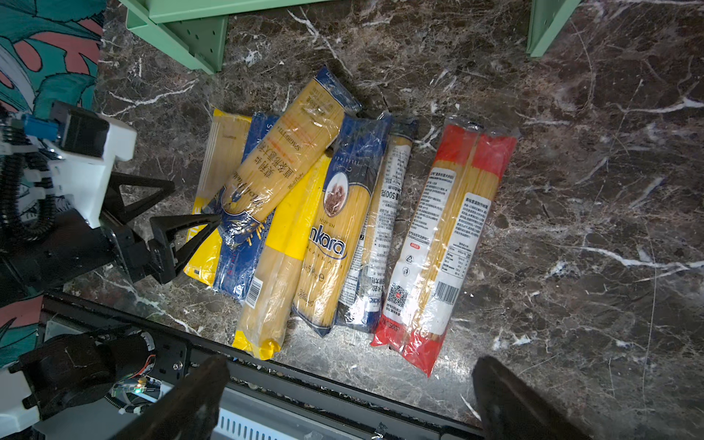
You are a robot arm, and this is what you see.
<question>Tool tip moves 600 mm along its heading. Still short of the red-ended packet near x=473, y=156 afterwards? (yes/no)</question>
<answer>no</answer>
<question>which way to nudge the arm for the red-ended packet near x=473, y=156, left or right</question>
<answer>Right for the red-ended packet near x=473, y=156.</answer>
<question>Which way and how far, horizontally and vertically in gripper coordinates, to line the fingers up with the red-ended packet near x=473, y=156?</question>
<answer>Move the gripper 151 mm right and 26 mm up.</answer>
